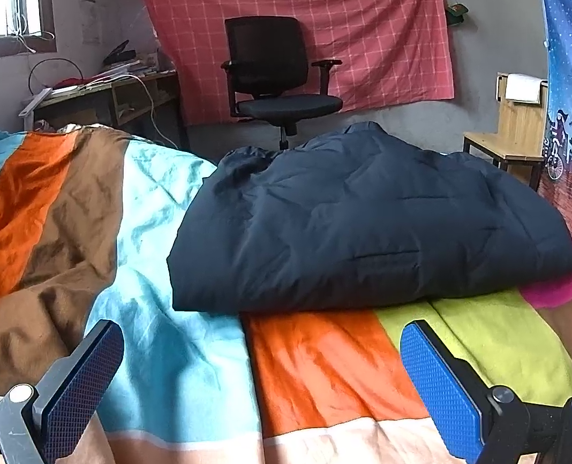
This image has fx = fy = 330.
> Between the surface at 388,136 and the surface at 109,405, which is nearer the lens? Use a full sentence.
The surface at 109,405 and the surface at 388,136 differ in depth, and the closer of them is the surface at 109,405.
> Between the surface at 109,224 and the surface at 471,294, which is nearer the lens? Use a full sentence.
The surface at 471,294 and the surface at 109,224 differ in depth, and the closer of them is the surface at 471,294.
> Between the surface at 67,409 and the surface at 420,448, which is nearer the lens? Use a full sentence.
The surface at 420,448 and the surface at 67,409 differ in depth, and the closer of them is the surface at 67,409.
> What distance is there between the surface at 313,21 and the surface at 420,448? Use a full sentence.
The estimated distance from the surface at 420,448 to the surface at 313,21 is 205.6 centimetres.
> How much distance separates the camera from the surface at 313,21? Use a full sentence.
The camera depth at the surface at 313,21 is 168.4 centimetres.
